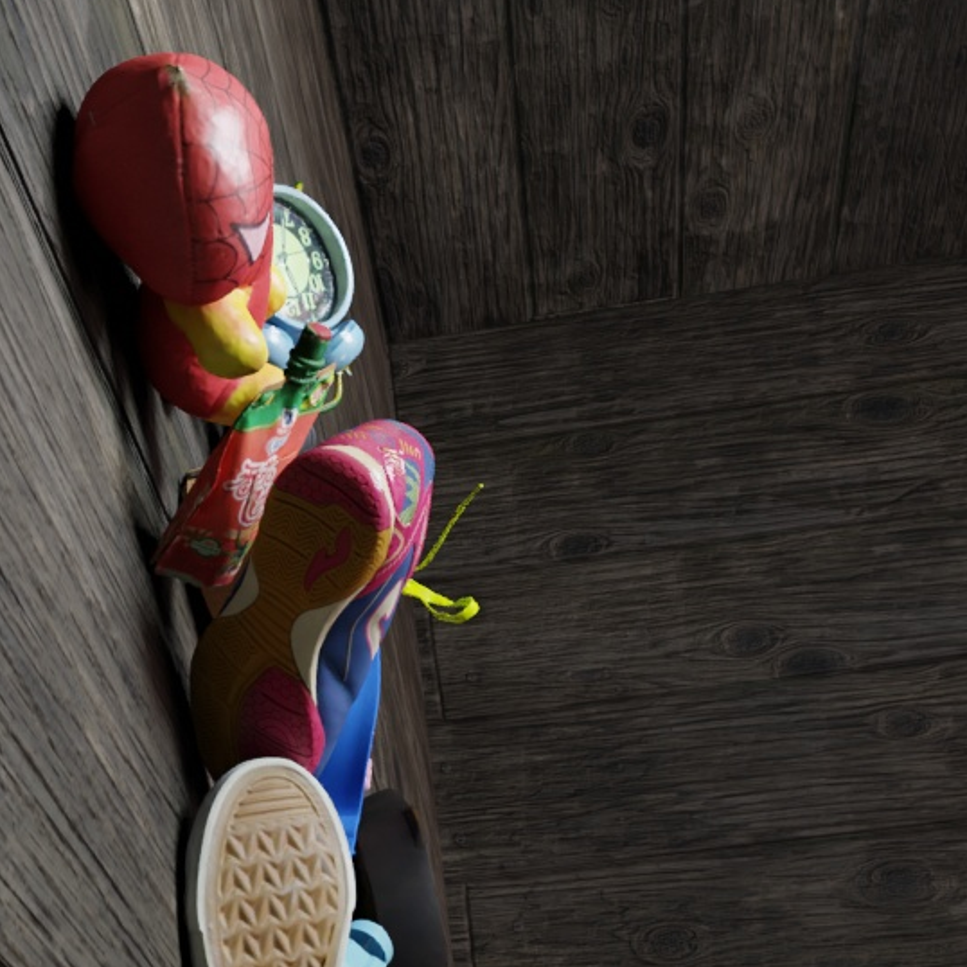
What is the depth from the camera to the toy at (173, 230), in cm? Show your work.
Edges: (171, 53), (192, 416)
Real span parallel to the image plane ≈ 18.5 cm
Span in pixels = √((192 - 171)² + (416 - 53)²) = 364 px
Focal length ≈ 1650 px
Distance from the camera = focal length × real span / span in pixels = 1650 × 18.5 / 364 = 83.9 cm
